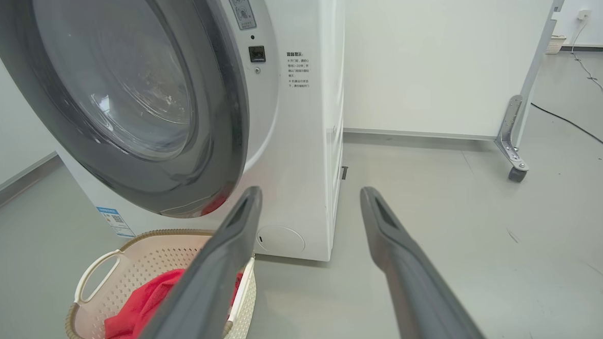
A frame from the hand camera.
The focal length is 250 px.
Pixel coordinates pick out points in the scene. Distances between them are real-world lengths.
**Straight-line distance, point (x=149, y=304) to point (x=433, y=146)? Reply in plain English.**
The real-world distance between point (x=149, y=304) and point (x=433, y=146) is approximately 1.013 m.

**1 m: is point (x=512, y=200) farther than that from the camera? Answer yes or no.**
No.

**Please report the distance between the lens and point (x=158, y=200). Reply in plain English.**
The distance between the lens and point (x=158, y=200) is 0.430 m.

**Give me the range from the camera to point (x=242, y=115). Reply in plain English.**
The depth at point (x=242, y=115) is 0.264 m.

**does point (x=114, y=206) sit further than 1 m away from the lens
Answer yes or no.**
No.

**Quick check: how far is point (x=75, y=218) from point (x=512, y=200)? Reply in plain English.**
In the real scene, point (x=75, y=218) and point (x=512, y=200) are separated by 1.321 m, point to point.

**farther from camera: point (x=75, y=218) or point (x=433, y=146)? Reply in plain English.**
Comparing point (x=75, y=218) with point (x=433, y=146), the object at greater depth is point (x=433, y=146).

